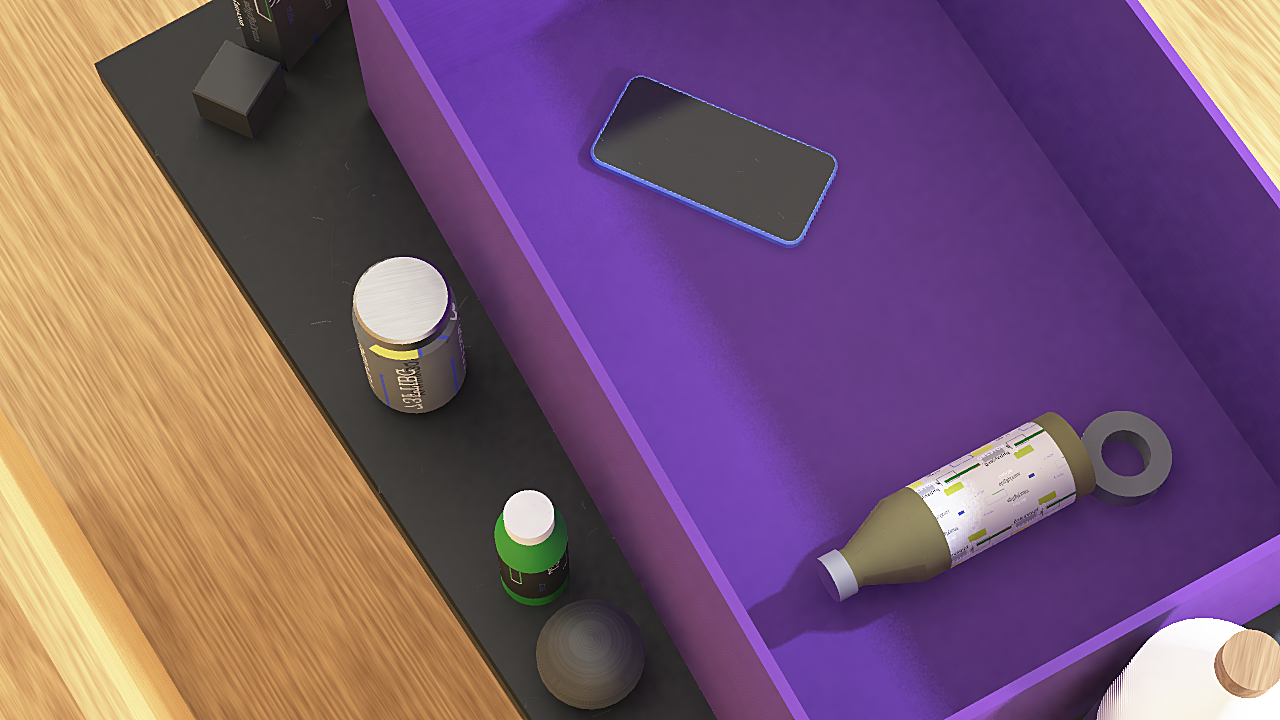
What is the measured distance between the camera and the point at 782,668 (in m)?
1.354

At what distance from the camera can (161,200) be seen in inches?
86.80

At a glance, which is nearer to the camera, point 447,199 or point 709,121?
point 447,199

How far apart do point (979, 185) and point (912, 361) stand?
142mm

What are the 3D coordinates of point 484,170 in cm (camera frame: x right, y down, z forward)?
(-8.9, -10.9, 124.5)

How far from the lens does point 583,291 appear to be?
4.772 ft

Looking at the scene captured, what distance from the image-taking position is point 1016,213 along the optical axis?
1481mm

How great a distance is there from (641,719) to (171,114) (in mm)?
537

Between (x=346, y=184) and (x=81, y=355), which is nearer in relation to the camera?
(x=346, y=184)

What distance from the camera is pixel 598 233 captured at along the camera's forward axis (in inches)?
57.94

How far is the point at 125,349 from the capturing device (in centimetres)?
213.9

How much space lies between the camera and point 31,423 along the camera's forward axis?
2107 mm

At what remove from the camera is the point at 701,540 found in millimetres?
1158

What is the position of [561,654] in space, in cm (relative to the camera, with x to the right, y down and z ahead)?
(-4.7, 17.6, 129.6)

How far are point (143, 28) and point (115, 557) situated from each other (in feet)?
1.916

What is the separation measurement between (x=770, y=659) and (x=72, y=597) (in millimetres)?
375

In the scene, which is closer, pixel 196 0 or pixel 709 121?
pixel 709 121
